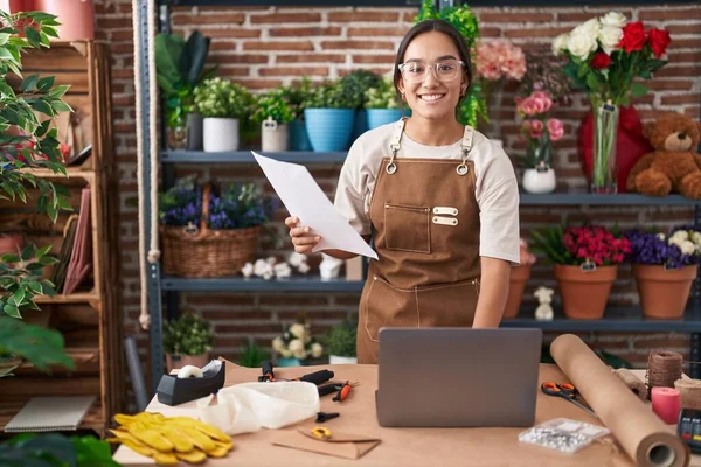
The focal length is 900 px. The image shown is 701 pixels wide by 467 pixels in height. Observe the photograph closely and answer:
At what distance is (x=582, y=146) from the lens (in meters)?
3.79

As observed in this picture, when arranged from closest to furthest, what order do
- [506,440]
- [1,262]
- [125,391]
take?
[506,440], [1,262], [125,391]

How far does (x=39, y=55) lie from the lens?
12.5ft

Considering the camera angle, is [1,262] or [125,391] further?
[125,391]

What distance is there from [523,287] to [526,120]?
0.71 metres

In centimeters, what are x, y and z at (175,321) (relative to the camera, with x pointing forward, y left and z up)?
(383, 74, -37)

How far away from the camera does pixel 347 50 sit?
13.1ft

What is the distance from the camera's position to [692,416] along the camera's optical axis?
166 centimetres

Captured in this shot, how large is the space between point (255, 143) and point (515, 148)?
1.15 m

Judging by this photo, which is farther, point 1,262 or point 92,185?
point 92,185

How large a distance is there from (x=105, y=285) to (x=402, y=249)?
66.4 inches

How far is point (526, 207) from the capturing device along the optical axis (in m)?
4.02

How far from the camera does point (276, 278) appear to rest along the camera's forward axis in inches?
147

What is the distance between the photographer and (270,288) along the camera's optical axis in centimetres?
371

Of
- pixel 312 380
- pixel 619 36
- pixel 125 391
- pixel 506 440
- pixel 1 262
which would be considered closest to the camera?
pixel 506 440

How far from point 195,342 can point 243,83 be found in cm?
116

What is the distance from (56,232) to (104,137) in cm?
52

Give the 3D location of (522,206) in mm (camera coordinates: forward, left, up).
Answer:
(4004, -765, 122)

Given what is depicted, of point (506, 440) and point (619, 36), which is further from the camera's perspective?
point (619, 36)

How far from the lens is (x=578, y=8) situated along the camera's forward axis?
3939 millimetres

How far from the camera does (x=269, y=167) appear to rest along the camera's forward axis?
6.33ft

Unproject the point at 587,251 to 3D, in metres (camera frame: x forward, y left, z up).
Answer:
(3.70, -0.97, -0.07)

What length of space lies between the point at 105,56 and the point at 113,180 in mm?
541
